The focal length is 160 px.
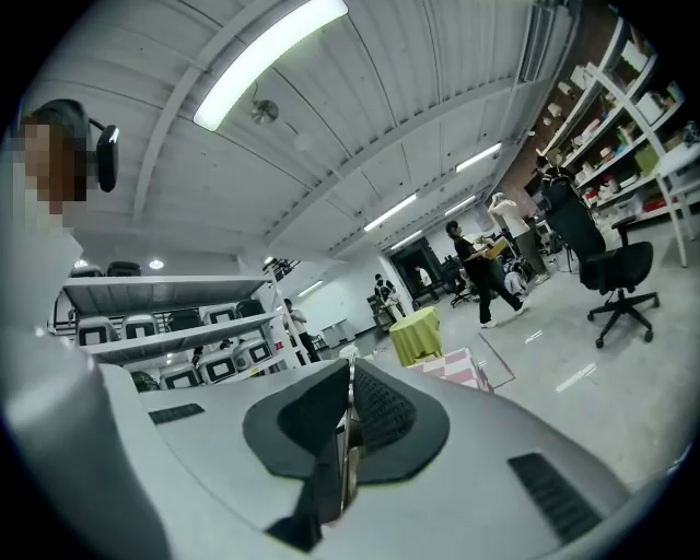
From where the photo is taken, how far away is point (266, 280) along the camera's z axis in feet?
5.83

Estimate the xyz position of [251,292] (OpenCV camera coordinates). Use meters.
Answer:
(-1.302, 0.187, 1.929)

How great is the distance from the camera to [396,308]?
2158 millimetres

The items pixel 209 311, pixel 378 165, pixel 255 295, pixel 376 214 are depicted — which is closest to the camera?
pixel 209 311

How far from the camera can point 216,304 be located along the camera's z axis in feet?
5.55

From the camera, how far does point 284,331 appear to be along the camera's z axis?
2106mm

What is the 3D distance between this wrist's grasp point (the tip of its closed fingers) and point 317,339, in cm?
561.6

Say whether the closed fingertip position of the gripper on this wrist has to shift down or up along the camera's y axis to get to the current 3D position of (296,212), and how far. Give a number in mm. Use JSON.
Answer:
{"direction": "up", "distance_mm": 1080}

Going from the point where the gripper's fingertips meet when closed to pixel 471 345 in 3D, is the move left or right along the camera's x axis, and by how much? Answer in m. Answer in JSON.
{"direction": "right", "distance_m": 1.617}

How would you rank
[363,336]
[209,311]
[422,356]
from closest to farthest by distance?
[209,311], [422,356], [363,336]

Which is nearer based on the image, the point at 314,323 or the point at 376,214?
the point at 376,214

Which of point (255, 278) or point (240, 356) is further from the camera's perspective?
point (255, 278)

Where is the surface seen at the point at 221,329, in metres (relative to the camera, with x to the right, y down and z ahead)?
(-1.088, 0.432, 1.132)

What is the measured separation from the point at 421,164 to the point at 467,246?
1977 mm

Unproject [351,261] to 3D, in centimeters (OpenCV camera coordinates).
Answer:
(-1.0, -51.7, 523.1)

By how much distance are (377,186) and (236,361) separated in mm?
3440

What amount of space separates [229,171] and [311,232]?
2.11 meters

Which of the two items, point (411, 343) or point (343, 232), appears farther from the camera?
point (343, 232)

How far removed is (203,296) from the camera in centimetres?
138.1

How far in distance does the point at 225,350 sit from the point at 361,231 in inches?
155.10

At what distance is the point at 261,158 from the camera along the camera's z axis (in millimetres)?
1460

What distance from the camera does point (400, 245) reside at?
520.2 centimetres

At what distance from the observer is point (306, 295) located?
18.259ft

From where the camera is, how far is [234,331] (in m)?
1.44

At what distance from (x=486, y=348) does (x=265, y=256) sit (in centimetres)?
355.7

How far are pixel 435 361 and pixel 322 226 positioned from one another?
3.32 m

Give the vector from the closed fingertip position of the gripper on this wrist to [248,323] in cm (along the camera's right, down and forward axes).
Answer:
(-95.7, 37.0, 126.1)
